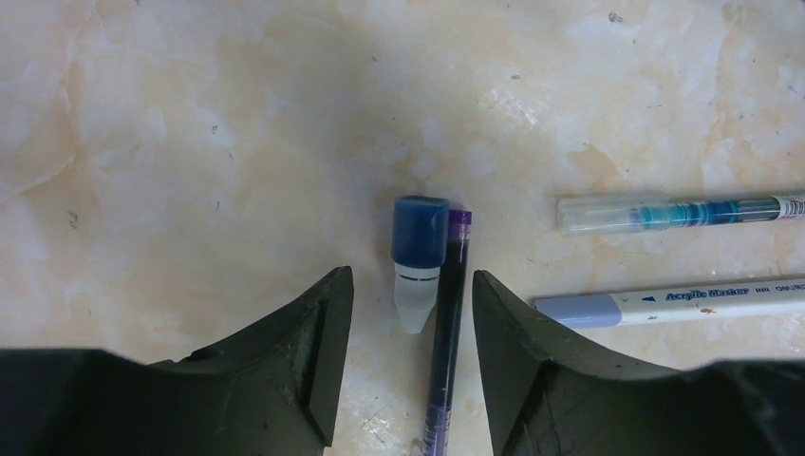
how wide would u say the blue-capped marker located at (421, 211) is -> approximately 1.7 cm
In the actual world, the blue-white marker located at (758, 298) is how far from the blue-capped marker located at (421, 211)? -> approximately 13.6 cm
Estimate the physical length of the blue-capped marker located at (421, 211) from the picture. -> approximately 5.2 cm
